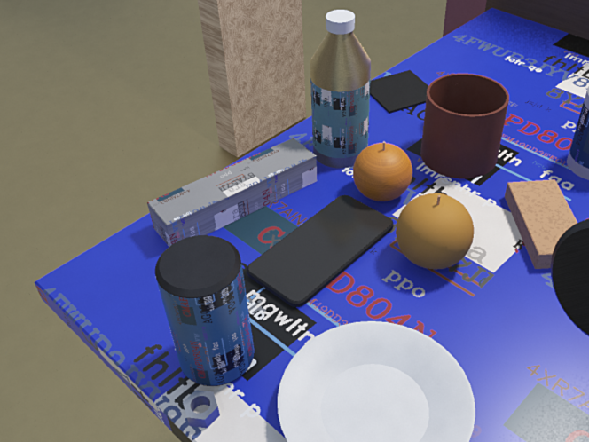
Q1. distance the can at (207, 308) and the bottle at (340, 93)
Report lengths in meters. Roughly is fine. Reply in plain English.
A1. The direct distance between the can at (207, 308) and the bottle at (340, 93) works out to 0.32 m.

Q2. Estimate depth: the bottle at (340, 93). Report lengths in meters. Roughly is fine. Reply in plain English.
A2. Looking through the camera, the bottle at (340, 93) is about 0.72 m away.

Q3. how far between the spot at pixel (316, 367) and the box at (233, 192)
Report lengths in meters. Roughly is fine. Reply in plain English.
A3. As the crow flies, the spot at pixel (316, 367) to the box at (233, 192) is 0.22 m.

